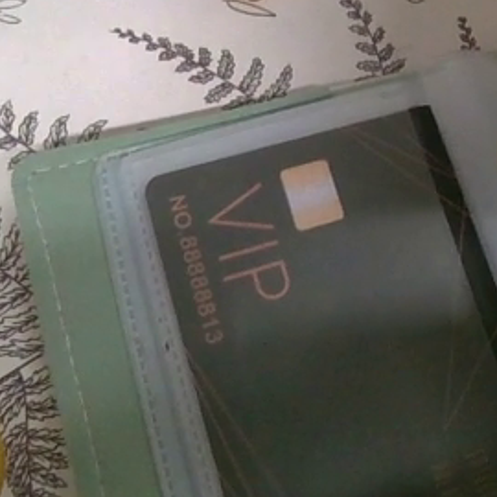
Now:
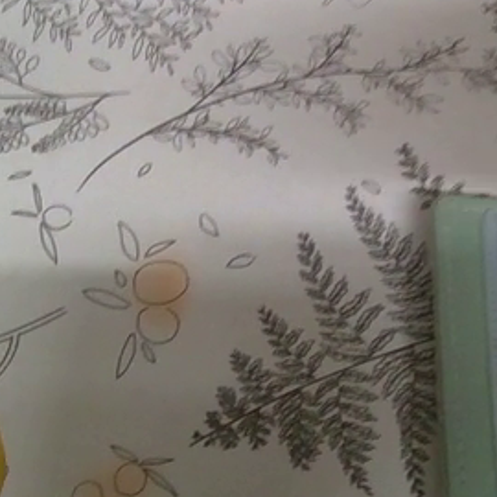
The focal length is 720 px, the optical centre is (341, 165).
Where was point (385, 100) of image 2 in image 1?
out of view
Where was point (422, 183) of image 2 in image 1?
[7, 130]
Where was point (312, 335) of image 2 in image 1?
out of view
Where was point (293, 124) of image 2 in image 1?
out of view
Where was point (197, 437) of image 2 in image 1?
out of view
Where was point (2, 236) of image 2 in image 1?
out of view
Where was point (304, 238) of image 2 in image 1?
out of view
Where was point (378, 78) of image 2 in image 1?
out of view
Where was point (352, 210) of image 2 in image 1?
out of view
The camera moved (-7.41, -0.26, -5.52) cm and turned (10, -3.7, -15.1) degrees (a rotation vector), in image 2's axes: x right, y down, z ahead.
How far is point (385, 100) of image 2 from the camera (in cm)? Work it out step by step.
Same point in image 1: out of view, so can't triangulate
Estimated depth ≈ 20.0 cm
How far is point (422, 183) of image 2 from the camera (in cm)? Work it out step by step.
Same point in image 1: (7, 130)
Lens distortion: small
Without the rotation = (7, 130) rotated by (-10, 3.7, 15.1) degrees = (66, 176)
Shift in x = 66 - 422 = -356 px
Pixels from centre = 66 - 341 = -275 px
Depth = (focal length * move right - pixels from centre * move ahead) / shift = (720 * (-7.41) - (-275) * (-5.52)) / (-356) = (-5335.2 - 1518) / (-356) = -6853.2 / (-356) = 19.3 cm
